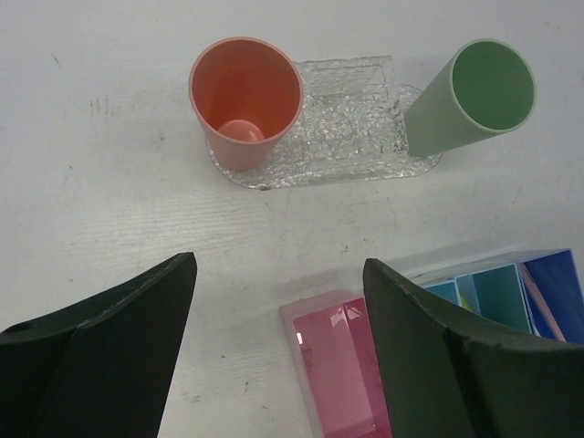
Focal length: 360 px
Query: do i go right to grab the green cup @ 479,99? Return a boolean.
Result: True
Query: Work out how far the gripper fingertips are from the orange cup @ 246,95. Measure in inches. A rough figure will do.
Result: Approximately 10 inches
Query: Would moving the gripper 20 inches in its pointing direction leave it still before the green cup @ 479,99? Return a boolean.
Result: False
